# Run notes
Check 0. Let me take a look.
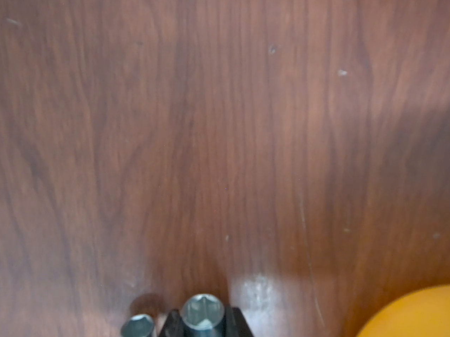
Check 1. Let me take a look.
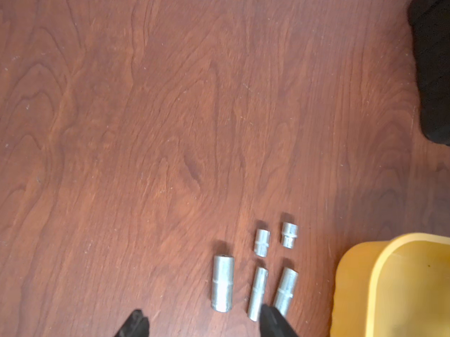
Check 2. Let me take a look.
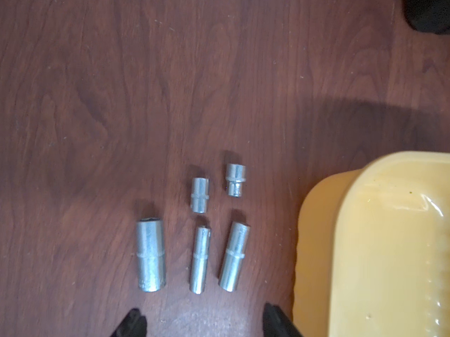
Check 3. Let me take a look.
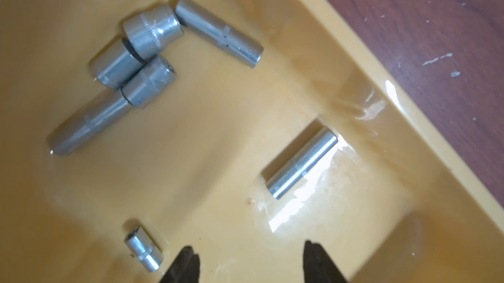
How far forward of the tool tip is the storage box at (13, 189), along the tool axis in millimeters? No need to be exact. 28 millimetres
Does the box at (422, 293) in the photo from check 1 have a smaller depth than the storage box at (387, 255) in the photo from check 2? no
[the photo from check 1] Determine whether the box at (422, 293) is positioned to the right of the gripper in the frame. yes
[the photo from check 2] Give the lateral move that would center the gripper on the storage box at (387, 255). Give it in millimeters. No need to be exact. 159 millimetres right
